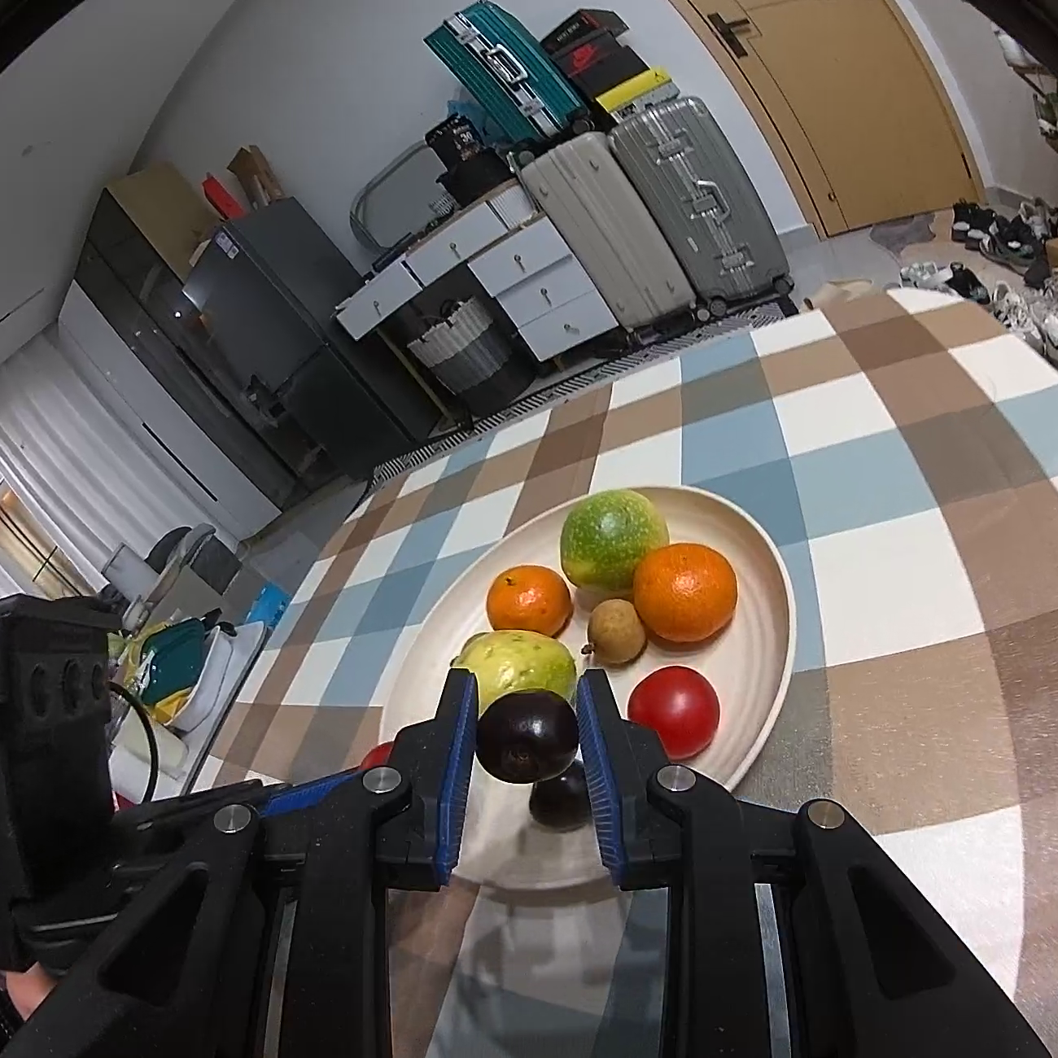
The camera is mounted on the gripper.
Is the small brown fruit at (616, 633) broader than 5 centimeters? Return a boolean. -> false
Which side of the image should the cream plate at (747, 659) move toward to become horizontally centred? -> left
